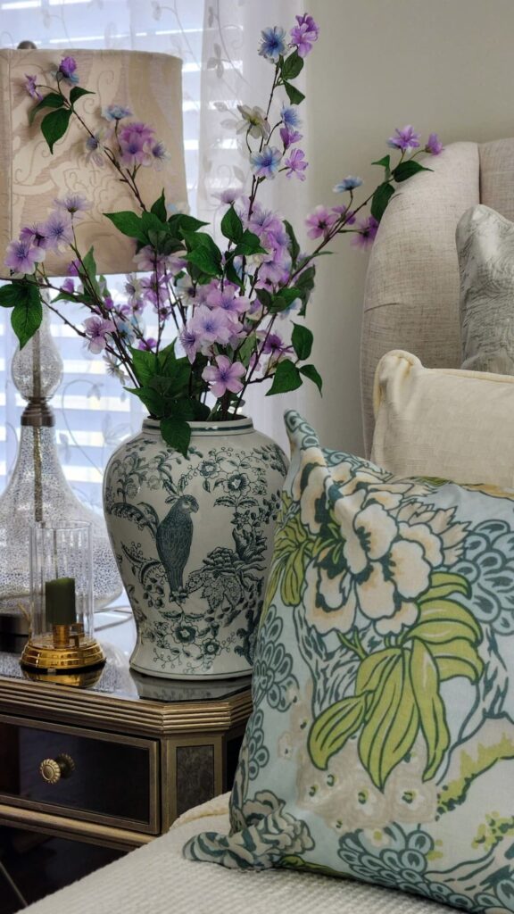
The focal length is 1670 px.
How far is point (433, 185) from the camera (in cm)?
219.9
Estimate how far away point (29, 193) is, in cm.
219.3
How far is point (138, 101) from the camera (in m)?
2.24
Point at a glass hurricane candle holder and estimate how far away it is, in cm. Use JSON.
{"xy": [62, 607], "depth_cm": 207.9}
